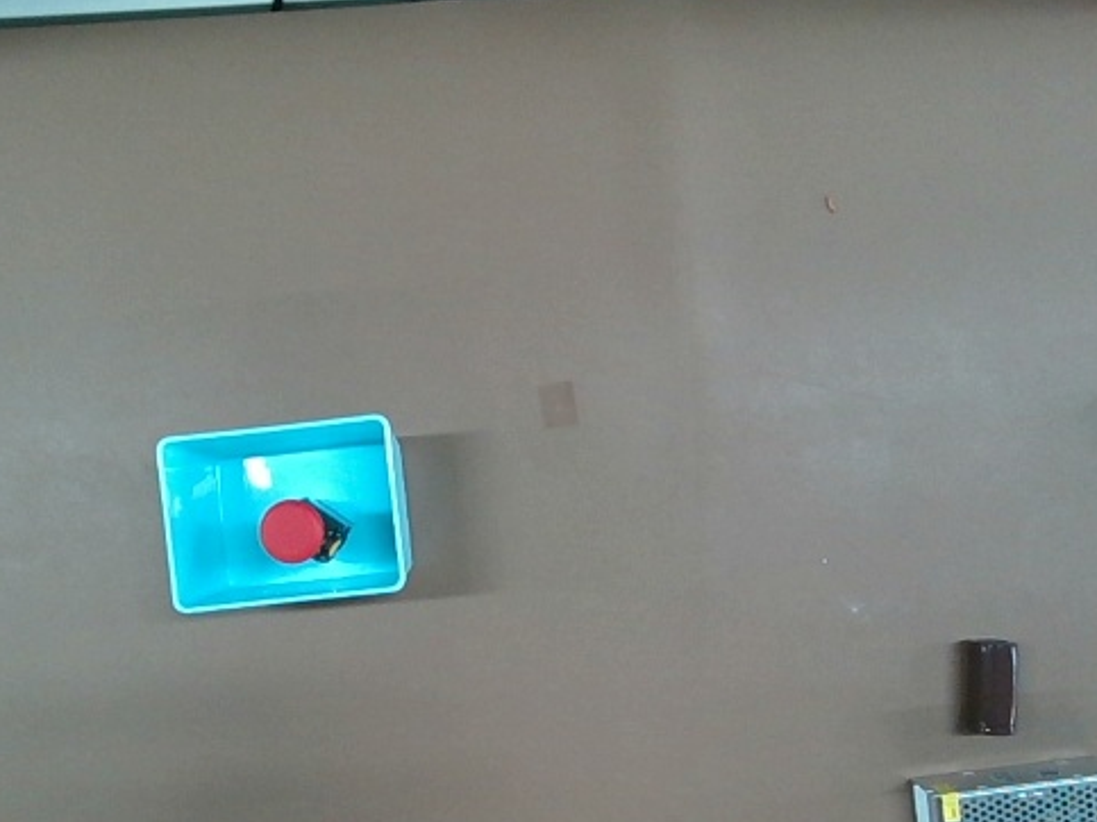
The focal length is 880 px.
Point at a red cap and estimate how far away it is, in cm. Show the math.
Pixel: (294, 527)
Edges: (260, 531), (325, 531)
Size in pixels = 325 − 260 = 65 px
Physical size ≈ 3.9 cm
Depth = focal length × physical size ÷ size in pixels = 880 × 3.9 ÷ 65 = 52.8 cm
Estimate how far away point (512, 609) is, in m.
0.602
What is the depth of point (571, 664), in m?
0.602
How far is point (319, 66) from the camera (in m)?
0.596
